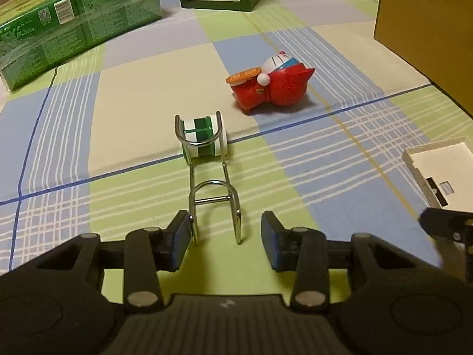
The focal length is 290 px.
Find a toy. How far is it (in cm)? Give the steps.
Location: (280, 82)
Edges: (237, 102), (307, 68)
Size in pixels = sqrt((307 - 237)^2 + (102 - 68)^2) = 78 px
Physical size: about 6.6 cm
Distance from the camera = focal length * physical size / size in pixels = 290 * 6.6 / 78 = 24.5 cm
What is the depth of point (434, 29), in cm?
24.3
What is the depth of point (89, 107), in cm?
27.2
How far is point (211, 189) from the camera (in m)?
0.20
